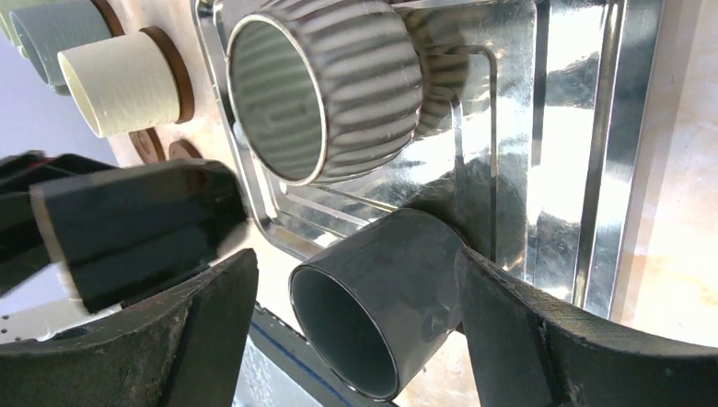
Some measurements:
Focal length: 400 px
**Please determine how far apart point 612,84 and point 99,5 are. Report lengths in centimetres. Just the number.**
59.9

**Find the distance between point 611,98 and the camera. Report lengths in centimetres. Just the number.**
15.4

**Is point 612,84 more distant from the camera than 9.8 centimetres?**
yes

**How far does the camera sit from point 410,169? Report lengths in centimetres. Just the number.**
25.7

